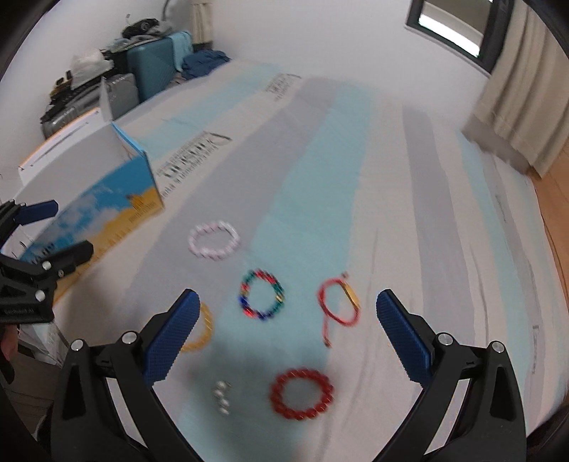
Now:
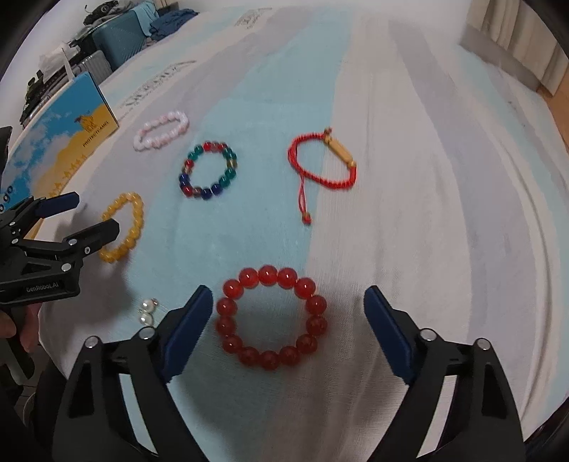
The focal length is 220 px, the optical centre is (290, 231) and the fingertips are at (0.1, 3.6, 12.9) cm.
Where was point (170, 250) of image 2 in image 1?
[236, 352]
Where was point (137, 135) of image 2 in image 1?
[191, 236]
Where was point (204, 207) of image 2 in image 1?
[260, 325]
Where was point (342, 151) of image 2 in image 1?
[352, 296]
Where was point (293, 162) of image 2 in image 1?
[321, 302]
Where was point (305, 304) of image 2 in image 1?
[322, 388]
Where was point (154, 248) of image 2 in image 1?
[224, 349]
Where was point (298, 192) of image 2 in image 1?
[323, 325]
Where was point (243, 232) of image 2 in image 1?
[288, 347]
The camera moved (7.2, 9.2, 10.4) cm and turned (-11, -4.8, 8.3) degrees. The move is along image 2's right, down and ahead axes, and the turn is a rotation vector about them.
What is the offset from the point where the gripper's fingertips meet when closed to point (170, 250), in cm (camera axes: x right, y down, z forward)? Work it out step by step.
In image 1: (236, 352)
Lens distortion: too large to triangulate
Depth ≈ 15.8 cm
Right of the camera ≈ -9.7 cm
Down from the camera ≈ 1.5 cm
From the fingertips = (right, down, depth) − fingertips = (-9.7, 1.5, 15.8) − (0.1, 3.6, 12.9) = (-9.8, -2.1, 2.9) cm
If I closed now, would that point be between the fingertips? no
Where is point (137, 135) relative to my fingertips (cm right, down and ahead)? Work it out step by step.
In image 1: (191, 236)
Lens distortion: too large to triangulate
Depth ≈ 21.1 cm
Right of the camera ≈ -19.6 cm
Down from the camera ≈ -12.3 cm
From the fingertips = (right, down, depth) − fingertips = (-19.6, -12.3, 21.1) − (0.1, 3.6, 12.9) = (-19.7, -15.9, 8.2) cm
If I closed now, would that point be between the fingertips? no
